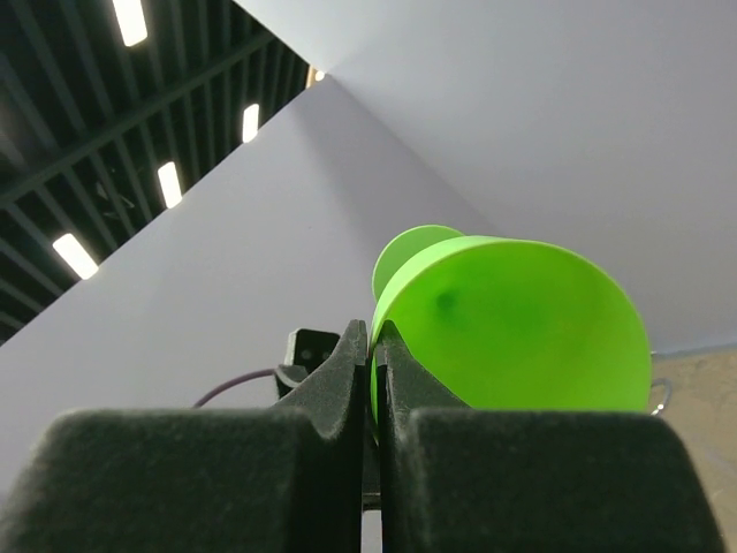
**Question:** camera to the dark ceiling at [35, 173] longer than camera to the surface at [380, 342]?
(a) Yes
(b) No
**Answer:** a

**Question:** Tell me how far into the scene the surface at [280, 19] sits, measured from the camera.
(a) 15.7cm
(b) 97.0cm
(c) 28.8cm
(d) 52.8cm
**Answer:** b

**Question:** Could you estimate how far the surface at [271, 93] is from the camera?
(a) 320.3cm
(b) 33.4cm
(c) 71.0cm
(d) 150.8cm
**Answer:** a

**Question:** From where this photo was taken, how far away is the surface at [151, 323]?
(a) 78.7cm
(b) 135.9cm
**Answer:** a

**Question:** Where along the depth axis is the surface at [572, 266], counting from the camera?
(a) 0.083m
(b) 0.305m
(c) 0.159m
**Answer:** c

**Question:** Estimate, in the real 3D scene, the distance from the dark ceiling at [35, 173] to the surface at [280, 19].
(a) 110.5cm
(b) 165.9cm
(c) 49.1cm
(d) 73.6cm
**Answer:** b

